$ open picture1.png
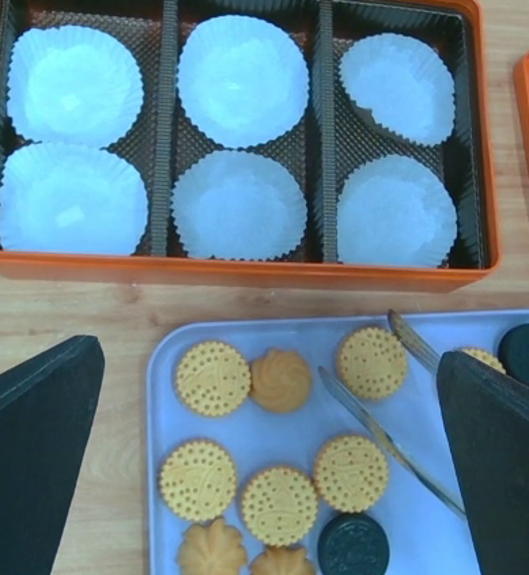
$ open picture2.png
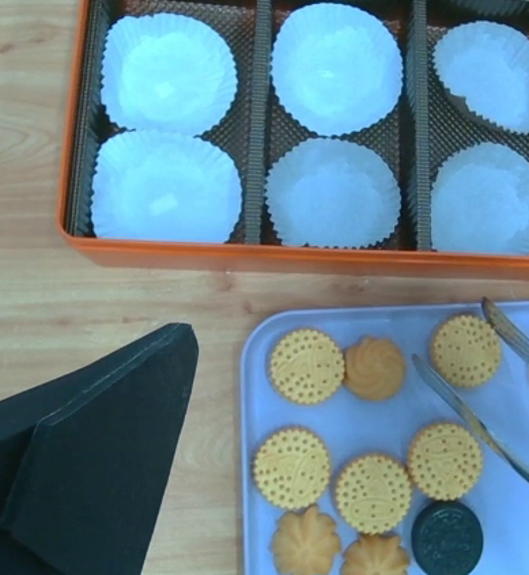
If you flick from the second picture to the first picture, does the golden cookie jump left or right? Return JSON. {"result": "left"}
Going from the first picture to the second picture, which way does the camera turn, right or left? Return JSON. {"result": "left"}
